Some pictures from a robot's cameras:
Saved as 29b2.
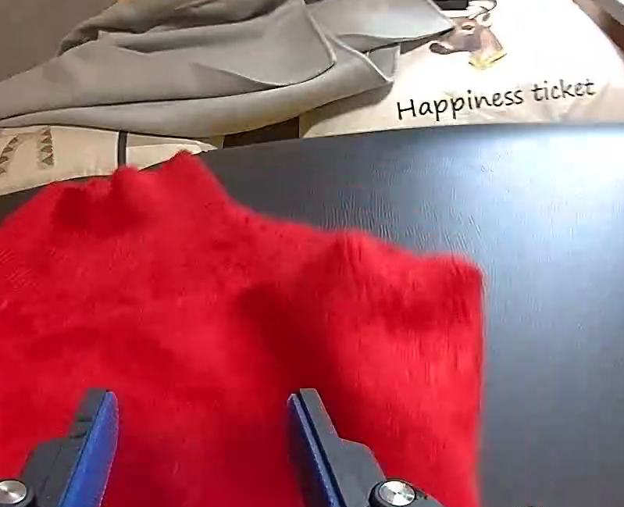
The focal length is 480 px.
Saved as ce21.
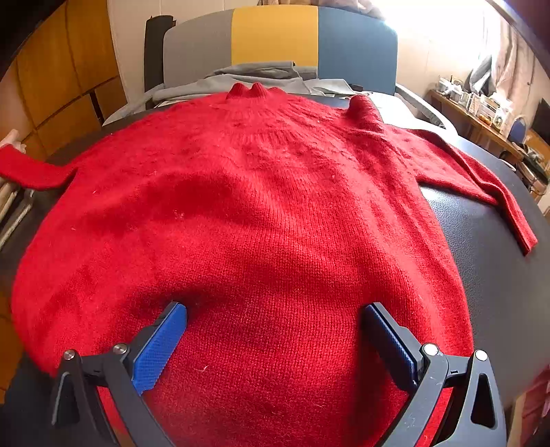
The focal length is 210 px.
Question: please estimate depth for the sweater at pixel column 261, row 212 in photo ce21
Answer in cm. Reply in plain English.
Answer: Its depth is about 13.4 centimetres.

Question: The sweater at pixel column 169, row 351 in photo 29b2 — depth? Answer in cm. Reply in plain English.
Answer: 20.7 centimetres, roughly.

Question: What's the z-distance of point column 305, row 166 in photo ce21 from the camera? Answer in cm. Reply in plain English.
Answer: That's 17.5 centimetres.

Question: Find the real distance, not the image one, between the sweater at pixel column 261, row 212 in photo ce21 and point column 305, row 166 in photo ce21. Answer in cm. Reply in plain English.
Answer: Close to 7.1 centimetres.

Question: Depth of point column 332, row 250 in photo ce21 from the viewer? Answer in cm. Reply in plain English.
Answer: It's 12.1 centimetres away.

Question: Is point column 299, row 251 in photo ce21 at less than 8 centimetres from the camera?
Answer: No

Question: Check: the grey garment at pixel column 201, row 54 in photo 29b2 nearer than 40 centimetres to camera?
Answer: No

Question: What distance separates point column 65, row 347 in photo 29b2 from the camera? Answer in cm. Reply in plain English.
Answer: Maybe 21.7 centimetres.

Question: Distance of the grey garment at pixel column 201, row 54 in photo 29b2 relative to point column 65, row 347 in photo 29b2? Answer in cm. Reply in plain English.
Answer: My estimate is 51.5 centimetres.

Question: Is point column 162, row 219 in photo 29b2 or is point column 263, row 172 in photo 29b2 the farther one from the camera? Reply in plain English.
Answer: Point column 263, row 172 in photo 29b2.

